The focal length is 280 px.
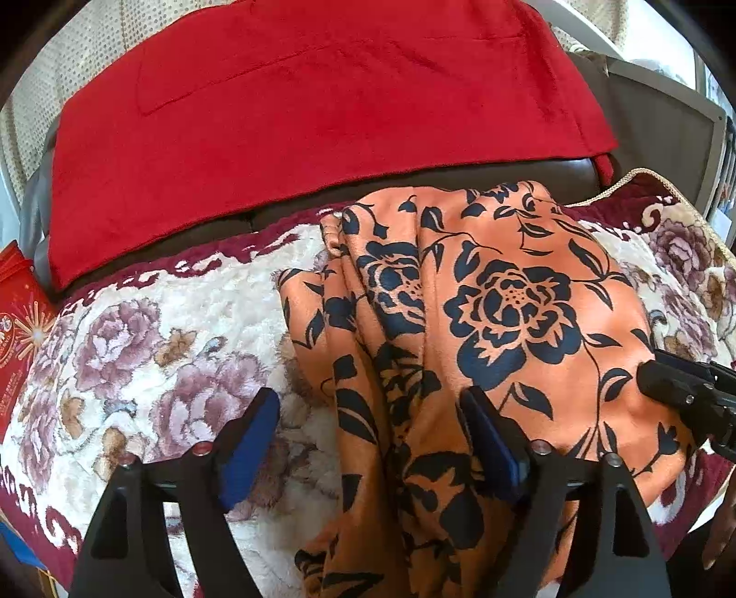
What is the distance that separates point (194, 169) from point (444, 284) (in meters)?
0.40

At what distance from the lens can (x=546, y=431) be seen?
3.19 inches

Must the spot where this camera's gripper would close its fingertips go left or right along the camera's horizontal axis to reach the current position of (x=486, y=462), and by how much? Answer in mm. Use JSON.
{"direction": "right", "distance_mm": 38}

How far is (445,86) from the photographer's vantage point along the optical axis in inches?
11.91

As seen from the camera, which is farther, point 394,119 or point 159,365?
point 394,119

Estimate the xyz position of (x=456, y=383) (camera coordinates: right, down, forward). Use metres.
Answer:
(0.035, 0.027, 0.103)

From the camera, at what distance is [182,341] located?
0.749ft

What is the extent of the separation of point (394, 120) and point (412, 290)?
32.1 cm

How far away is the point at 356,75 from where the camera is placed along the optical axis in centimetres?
30.1

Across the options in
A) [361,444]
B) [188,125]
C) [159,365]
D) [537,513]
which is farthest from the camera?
[188,125]

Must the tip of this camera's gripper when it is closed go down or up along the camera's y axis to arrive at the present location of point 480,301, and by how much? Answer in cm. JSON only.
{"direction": "up", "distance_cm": 4.0}

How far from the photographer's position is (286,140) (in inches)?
12.80

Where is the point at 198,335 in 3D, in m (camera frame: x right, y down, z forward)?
(-0.155, 0.021, 0.231)

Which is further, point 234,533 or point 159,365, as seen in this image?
point 159,365

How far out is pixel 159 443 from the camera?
0.16 meters

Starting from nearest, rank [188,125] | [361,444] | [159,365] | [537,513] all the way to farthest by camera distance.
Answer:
[537,513]
[361,444]
[159,365]
[188,125]

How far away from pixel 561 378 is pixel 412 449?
0.06 m

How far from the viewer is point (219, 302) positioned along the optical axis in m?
0.26

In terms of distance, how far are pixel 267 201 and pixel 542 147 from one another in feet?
1.47

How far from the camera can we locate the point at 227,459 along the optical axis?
64mm

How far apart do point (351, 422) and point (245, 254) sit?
0.27 meters

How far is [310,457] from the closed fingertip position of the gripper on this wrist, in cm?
5.8

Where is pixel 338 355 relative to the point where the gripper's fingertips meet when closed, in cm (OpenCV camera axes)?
(-1.2, -1.5, 0.1)

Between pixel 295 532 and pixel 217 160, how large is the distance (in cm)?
43.3

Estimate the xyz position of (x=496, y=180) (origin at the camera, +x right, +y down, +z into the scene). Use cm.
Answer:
(20.6, -20.7, 37.4)

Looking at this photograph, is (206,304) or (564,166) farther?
(564,166)

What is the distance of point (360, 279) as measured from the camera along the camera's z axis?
147 mm
